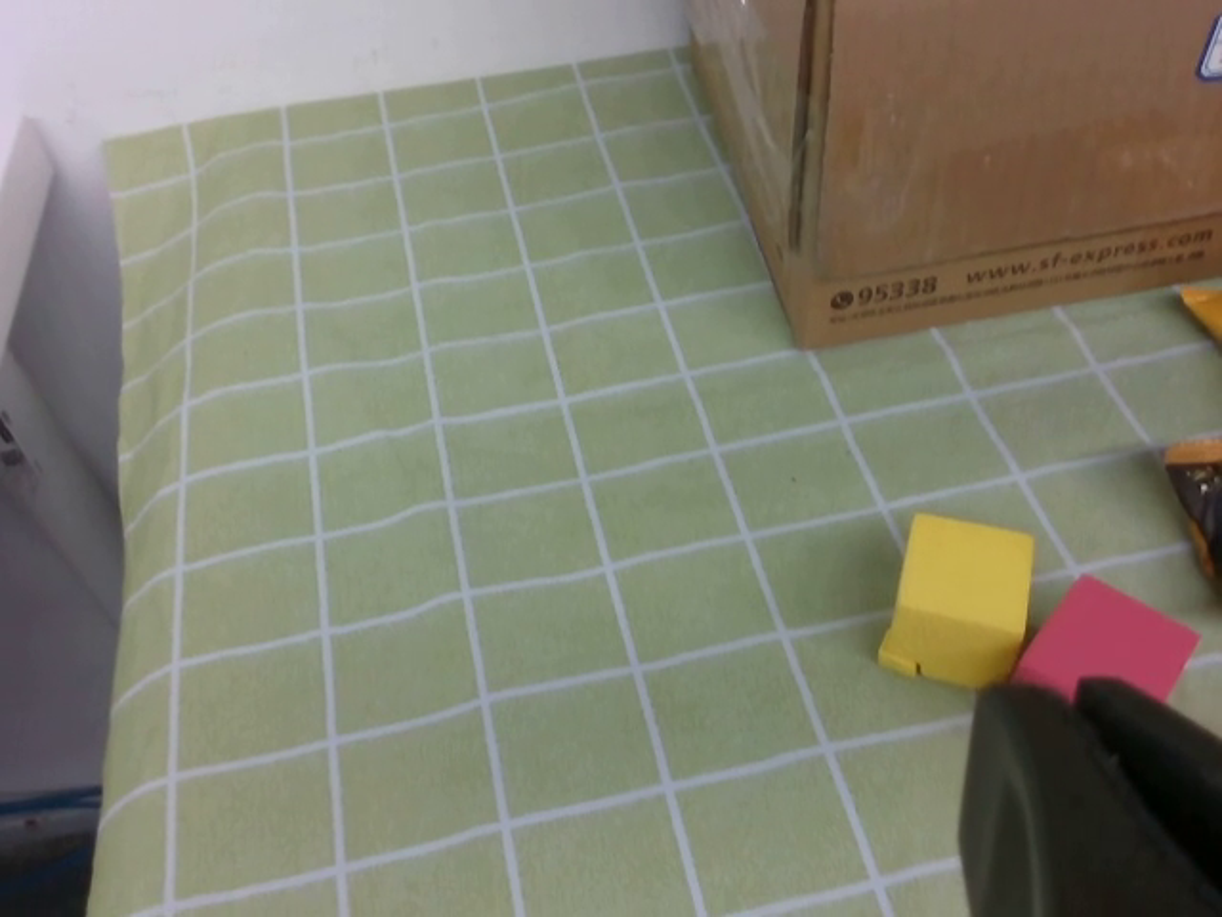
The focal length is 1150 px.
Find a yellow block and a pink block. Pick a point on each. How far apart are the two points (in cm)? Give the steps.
Yellow block: pixel (957, 631), depth ≈ 34.7 cm
Pink block: pixel (1100, 631), depth ≈ 33.3 cm
Offset across the image ≈ 3.6 cm
Depth offset = 34.7 - 33.3 = 1.4 cm
Straight-line distance = sqrt(offset across the image^2 + depth offset^2) = sqrt(3.6^2 + 1.4^2) = 3.9 cm
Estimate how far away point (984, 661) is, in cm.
35.3
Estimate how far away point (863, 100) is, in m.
0.371
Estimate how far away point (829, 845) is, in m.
0.338
